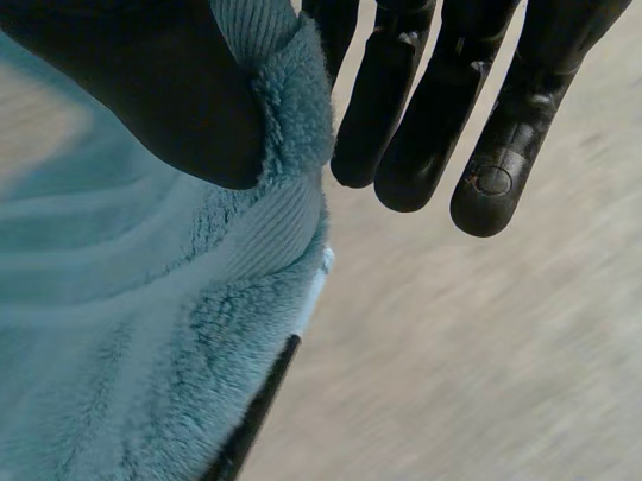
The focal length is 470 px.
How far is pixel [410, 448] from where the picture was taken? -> approx. 60 centimeters
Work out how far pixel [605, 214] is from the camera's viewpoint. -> approx. 64 centimeters
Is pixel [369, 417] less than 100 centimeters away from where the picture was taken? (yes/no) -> yes
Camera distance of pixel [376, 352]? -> approx. 60 centimeters
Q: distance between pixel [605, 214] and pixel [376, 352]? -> approx. 38 centimeters
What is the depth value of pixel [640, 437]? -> approx. 63 centimeters
